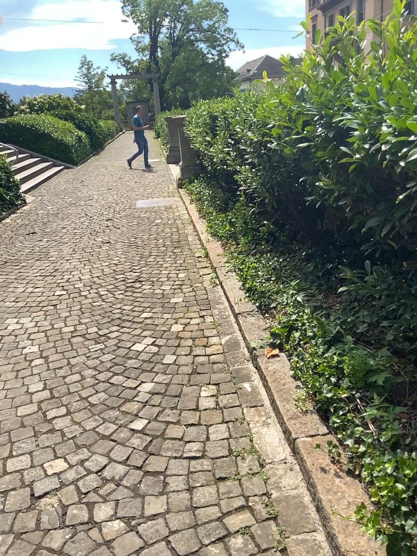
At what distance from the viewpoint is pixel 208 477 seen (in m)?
1.86

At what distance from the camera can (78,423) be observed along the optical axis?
2252 mm

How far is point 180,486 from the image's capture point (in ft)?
5.99

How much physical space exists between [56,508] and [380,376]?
1.43 metres

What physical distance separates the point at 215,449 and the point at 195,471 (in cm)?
15

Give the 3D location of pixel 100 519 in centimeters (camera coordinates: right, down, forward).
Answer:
(-40, 91, 170)

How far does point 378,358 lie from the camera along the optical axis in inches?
82.0

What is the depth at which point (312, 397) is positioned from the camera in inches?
83.8

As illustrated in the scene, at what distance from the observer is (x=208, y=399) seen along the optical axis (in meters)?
2.36

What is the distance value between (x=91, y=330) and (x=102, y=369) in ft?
1.81

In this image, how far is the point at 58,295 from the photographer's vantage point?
3889mm

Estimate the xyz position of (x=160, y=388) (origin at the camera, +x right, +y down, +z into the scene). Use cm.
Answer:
(-25, 63, 250)

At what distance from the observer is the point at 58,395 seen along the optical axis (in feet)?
8.18

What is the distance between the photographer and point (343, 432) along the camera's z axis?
1819mm

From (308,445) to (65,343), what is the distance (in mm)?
1816

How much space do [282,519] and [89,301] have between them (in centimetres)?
250

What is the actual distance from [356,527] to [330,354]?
34.5 inches

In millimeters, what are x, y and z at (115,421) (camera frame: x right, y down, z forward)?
(-450, 728, 2250)
